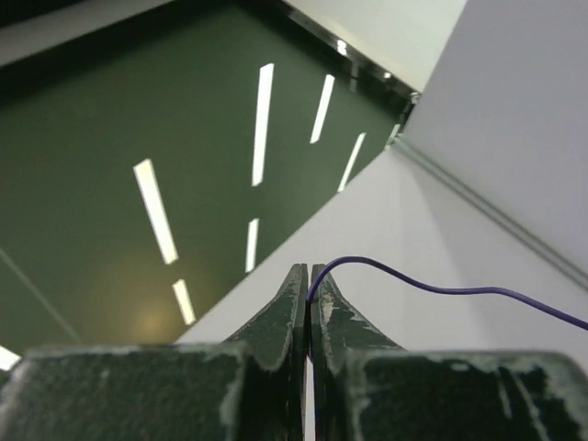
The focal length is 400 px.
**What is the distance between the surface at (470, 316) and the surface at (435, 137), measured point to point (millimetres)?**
427

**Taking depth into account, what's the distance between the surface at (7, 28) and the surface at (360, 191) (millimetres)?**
1079

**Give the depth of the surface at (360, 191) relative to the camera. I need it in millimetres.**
943

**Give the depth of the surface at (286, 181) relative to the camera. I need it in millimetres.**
1245

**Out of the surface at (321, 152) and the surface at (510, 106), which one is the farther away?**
surface at (321, 152)

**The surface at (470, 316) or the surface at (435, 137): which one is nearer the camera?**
surface at (470, 316)

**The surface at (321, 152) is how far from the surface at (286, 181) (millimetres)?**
195

